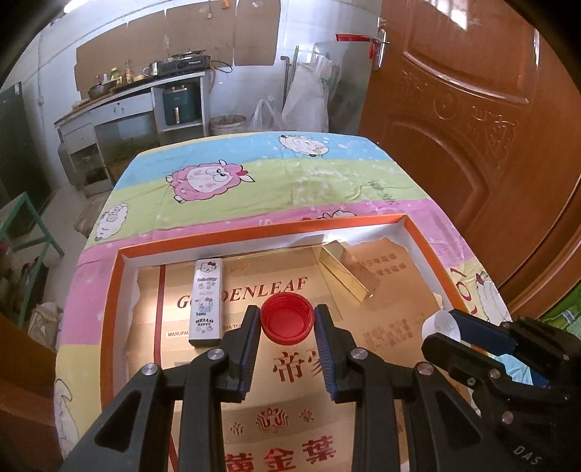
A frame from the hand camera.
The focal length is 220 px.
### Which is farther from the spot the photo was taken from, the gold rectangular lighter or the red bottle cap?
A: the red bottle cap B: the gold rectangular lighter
B

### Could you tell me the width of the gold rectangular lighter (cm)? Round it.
2 cm

